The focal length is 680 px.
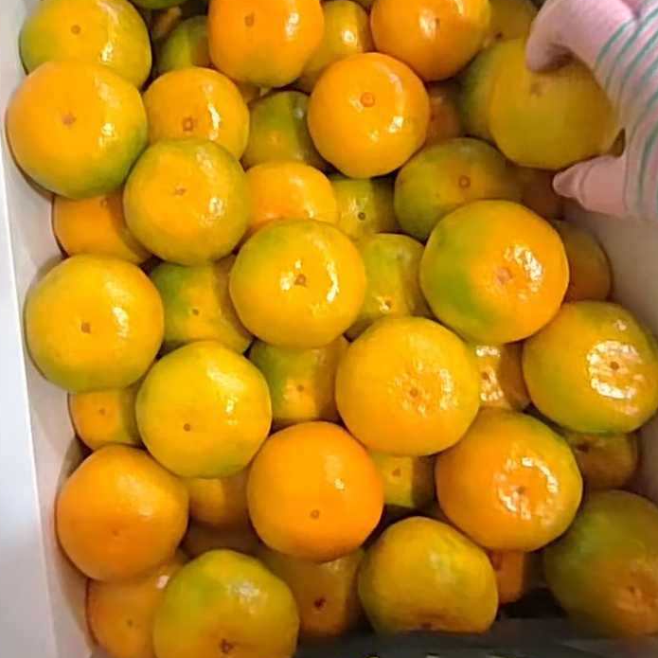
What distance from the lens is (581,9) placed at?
0.891 ft

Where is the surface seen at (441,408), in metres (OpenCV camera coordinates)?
(0.052, 0.037, 0.334)

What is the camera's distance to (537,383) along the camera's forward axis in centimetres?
35.7

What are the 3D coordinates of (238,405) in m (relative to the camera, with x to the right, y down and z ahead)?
(-0.045, 0.037, 0.334)

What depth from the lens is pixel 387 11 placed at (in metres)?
0.372

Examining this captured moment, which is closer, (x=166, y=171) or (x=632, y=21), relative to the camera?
(x=632, y=21)

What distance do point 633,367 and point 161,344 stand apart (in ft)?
0.769

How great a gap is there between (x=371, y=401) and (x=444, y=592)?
95mm

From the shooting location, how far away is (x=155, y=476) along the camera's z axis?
0.348 m

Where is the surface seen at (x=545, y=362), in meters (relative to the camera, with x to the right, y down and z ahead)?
(0.106, 0.016, 0.353)

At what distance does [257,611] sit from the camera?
0.334 metres

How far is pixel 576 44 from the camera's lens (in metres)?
0.278

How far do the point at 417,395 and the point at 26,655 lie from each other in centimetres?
22.6

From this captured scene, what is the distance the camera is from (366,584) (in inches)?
13.95

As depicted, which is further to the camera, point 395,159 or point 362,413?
point 395,159

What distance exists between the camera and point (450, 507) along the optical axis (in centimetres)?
35.9

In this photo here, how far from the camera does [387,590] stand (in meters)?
0.342

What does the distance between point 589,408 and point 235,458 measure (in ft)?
0.567

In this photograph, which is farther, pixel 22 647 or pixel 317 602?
pixel 317 602

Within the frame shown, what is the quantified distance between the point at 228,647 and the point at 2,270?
8.39 inches

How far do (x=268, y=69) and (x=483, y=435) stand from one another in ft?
0.738

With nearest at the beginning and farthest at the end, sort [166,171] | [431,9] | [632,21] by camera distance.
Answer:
1. [632,21]
2. [166,171]
3. [431,9]

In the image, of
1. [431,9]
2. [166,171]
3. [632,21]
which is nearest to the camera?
[632,21]
